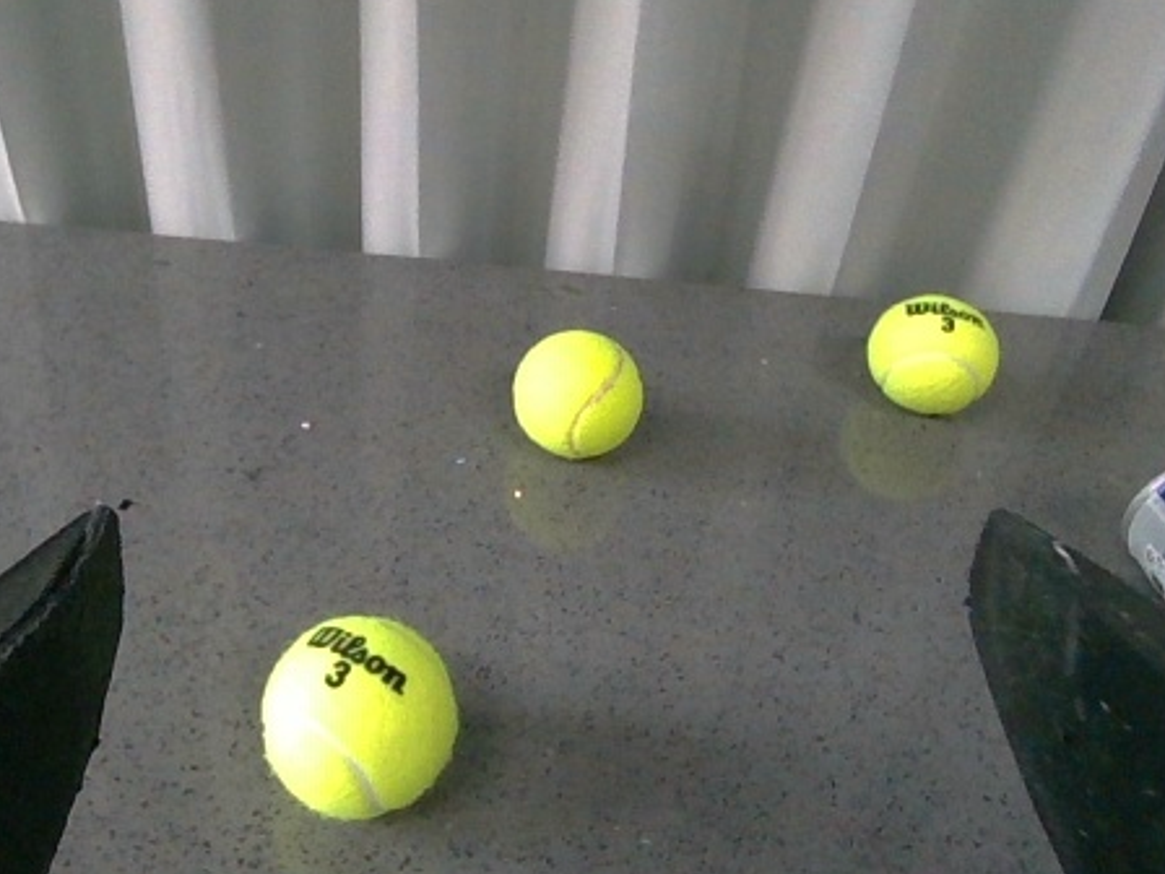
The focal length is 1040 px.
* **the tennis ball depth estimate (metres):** 0.339
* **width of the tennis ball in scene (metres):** 0.068
